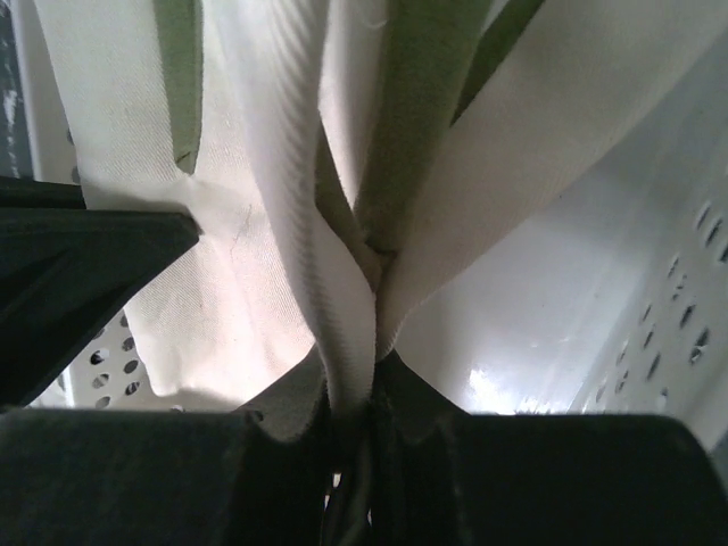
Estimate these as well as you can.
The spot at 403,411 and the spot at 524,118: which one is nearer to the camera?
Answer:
spot at 403,411
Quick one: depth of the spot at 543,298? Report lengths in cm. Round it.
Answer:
16
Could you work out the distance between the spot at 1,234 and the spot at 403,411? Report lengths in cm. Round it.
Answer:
11
